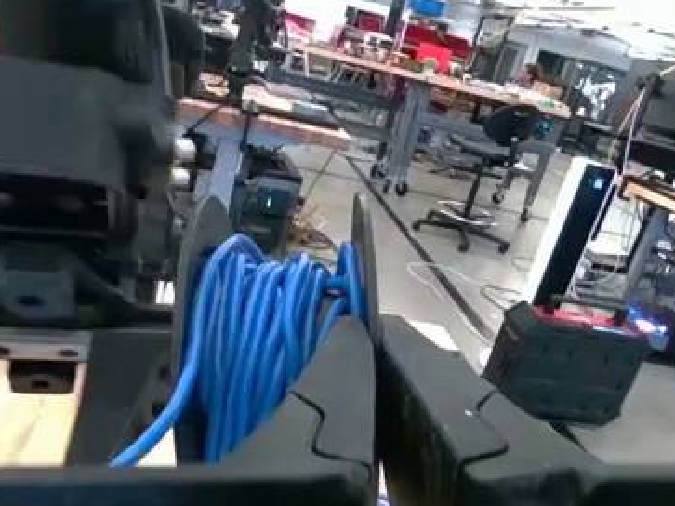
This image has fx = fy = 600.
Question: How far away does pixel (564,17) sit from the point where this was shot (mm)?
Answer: 5265 mm

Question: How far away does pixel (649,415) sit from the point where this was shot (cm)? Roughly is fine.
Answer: 253 cm

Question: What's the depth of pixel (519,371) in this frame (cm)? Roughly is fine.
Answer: 217 cm

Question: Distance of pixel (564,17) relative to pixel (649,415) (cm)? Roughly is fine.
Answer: 394 cm

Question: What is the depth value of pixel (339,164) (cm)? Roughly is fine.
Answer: 553 cm

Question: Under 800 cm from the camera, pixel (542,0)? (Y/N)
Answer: Y

